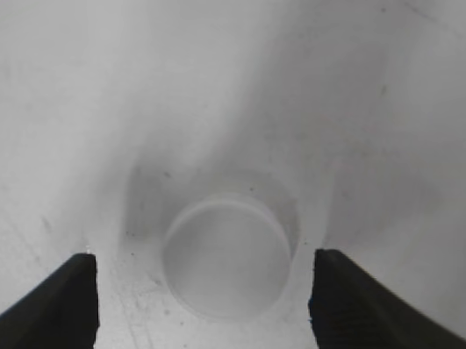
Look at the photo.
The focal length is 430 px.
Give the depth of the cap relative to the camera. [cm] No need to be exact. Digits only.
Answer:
14
